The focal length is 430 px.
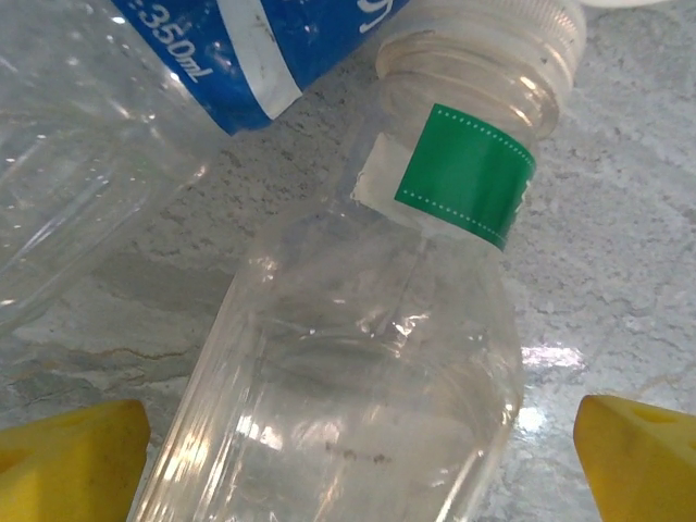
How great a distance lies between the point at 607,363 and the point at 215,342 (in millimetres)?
118

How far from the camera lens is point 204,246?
114 millimetres

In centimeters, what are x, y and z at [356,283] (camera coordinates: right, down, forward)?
(0.1, 0.6, 11.8)

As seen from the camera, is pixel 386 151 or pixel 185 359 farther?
pixel 185 359

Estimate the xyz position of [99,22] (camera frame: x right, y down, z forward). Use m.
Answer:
(-0.062, -0.058, 0.102)

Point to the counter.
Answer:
(609,272)

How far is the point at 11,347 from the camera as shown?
114mm

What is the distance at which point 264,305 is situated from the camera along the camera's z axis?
0.118 metres

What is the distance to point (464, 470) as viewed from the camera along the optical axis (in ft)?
0.430

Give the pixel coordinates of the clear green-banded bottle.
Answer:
(360, 349)

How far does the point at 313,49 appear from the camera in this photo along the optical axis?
6.8 cm

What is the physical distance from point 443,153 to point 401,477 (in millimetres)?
97

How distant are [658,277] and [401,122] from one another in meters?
0.094

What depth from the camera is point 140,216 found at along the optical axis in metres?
0.111

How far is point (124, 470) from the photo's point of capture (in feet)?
0.284

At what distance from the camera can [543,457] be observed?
5.30 inches

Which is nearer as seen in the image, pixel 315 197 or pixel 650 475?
pixel 650 475

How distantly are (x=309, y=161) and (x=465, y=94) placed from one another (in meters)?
0.042

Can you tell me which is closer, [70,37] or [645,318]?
[70,37]
